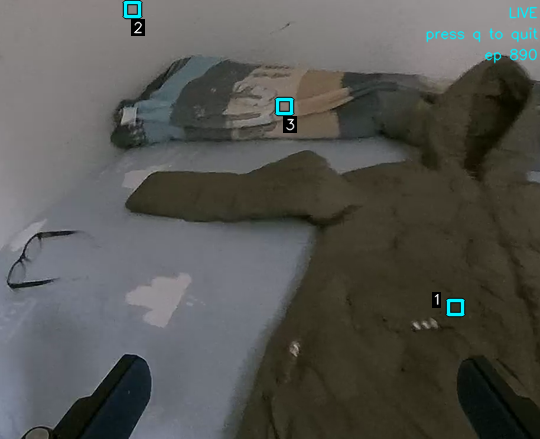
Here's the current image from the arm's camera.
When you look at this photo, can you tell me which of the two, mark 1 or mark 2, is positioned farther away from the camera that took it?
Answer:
Probably mark 2.
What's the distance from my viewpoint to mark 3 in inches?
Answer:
The depth is 35.0 inches.
